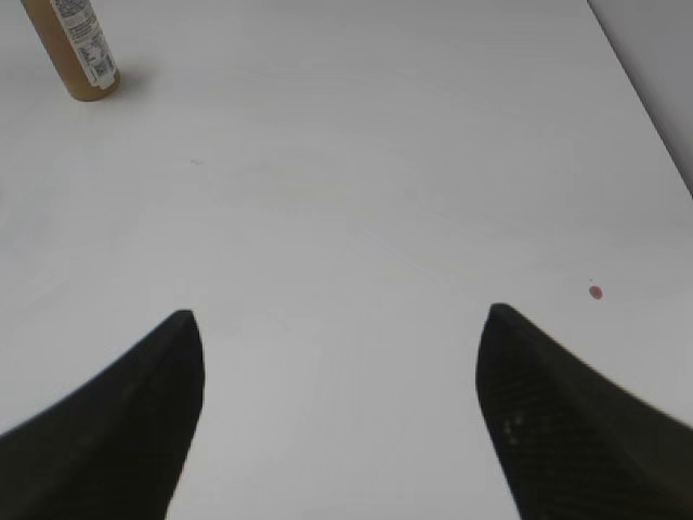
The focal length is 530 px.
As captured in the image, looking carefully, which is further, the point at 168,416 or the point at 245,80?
the point at 245,80

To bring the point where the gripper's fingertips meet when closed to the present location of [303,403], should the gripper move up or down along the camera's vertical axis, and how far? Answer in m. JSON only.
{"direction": "down", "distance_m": 0.076}

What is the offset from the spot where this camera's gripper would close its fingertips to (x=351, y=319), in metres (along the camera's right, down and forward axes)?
(0.003, 0.029, 0.244)

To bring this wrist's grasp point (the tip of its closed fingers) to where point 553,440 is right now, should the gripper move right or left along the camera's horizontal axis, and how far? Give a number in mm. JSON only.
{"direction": "right", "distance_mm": 34}

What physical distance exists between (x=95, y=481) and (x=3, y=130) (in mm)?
516

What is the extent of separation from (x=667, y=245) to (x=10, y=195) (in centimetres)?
51.4

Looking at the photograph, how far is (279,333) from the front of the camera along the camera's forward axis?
35.9 cm

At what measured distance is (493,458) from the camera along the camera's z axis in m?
0.310

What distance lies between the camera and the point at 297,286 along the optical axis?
0.381 meters

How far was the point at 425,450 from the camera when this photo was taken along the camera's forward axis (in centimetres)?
31.3

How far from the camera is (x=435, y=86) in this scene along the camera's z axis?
1.663 ft

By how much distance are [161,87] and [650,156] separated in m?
0.443

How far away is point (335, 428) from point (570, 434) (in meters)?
0.260

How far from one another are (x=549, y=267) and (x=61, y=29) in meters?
0.435

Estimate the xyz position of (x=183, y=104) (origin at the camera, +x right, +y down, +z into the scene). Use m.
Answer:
(-0.155, -0.127, 0.500)

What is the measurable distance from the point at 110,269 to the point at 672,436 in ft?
1.274

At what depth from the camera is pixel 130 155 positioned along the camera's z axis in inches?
18.19

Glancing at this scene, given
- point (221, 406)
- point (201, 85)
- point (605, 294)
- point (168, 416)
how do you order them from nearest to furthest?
point (168, 416)
point (221, 406)
point (605, 294)
point (201, 85)

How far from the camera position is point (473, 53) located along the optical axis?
53.5cm

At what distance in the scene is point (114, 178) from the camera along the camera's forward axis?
44.7cm

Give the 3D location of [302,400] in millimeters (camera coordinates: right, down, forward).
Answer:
(-29, 100, 332)

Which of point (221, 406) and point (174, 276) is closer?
point (221, 406)

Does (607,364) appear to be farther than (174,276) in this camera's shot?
No

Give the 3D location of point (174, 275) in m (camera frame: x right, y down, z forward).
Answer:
(-0.127, 0.026, 0.388)

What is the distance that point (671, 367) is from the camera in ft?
1.113

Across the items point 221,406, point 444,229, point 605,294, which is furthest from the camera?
point 444,229

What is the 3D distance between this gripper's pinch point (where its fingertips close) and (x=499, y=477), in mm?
230
